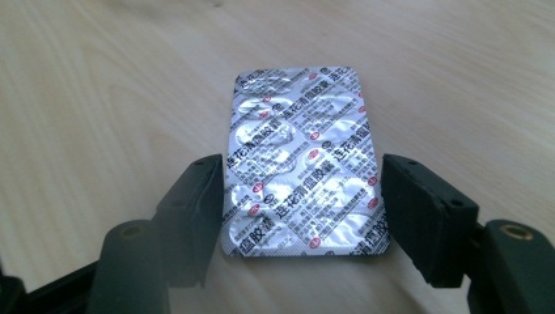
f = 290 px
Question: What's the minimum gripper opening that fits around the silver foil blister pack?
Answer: 51 mm

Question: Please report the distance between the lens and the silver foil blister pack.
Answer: 91 mm

